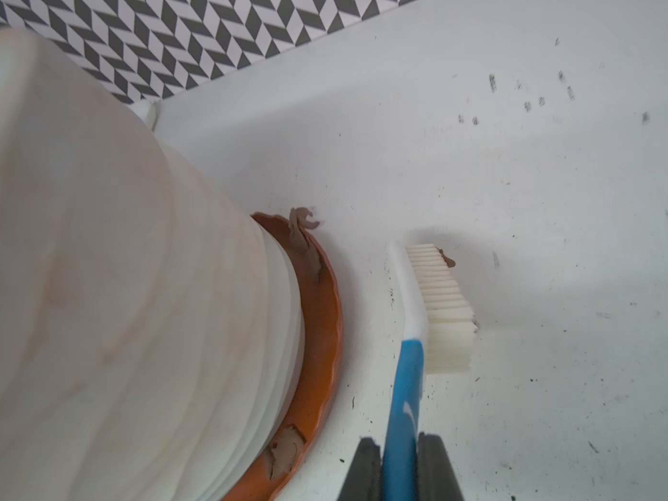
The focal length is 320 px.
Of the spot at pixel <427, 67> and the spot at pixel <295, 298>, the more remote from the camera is the spot at pixel <427, 67>.
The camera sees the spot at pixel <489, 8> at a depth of 30.8 centimeters.
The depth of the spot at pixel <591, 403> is 14.1 centimeters.
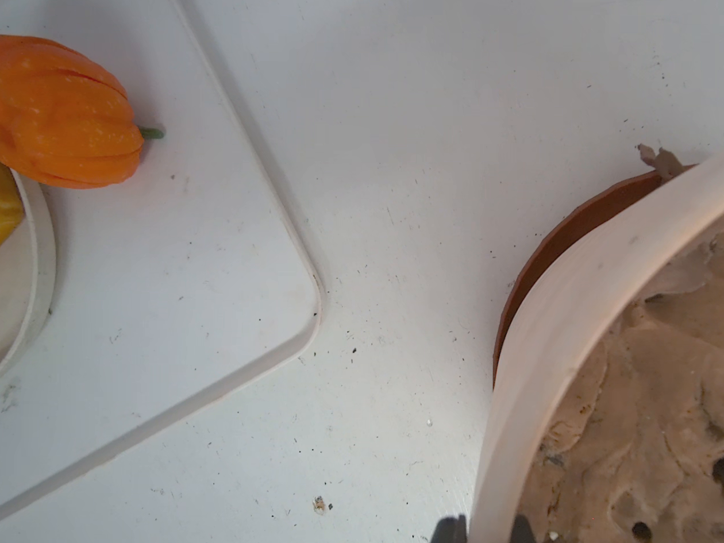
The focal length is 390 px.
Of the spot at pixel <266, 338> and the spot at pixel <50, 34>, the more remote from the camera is the spot at pixel <50, 34>.
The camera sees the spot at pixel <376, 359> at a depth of 22.3 centimeters.
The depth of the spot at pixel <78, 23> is 28.1 centimeters.
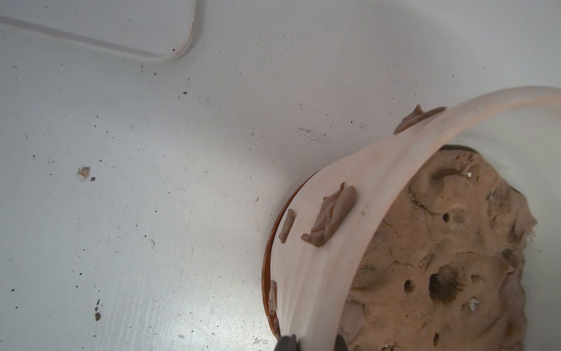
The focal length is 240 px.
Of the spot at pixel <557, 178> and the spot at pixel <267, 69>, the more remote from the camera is the spot at pixel <267, 69>.
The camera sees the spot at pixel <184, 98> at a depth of 20.7 centimeters.
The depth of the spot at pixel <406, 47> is 26.1 centimeters.
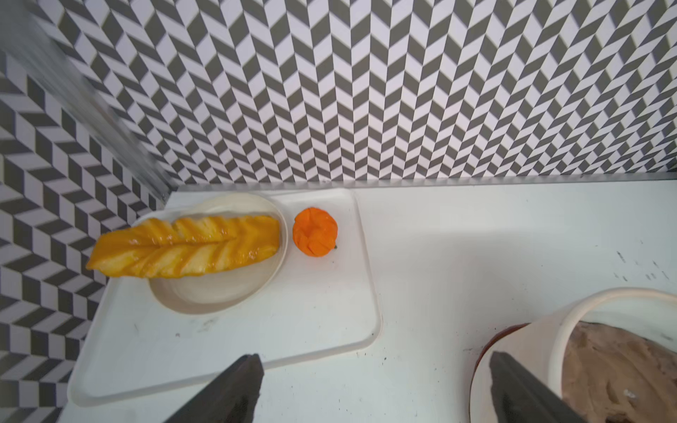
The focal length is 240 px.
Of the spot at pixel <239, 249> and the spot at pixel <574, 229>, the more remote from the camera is the spot at pixel <574, 229>.
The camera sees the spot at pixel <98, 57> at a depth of 32.1 centimeters.
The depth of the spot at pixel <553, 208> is 46.1 centimeters.
